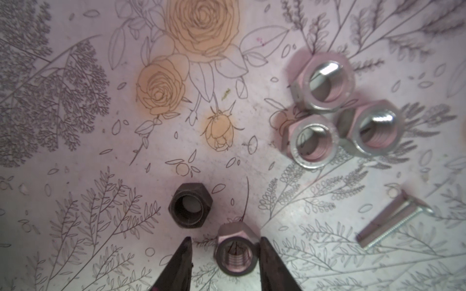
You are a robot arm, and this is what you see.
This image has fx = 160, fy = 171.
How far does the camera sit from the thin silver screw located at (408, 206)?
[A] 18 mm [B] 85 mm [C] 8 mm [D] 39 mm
[B]
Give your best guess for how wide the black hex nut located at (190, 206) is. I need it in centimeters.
2.0 cm
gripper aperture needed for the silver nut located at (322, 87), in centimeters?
2.4 cm
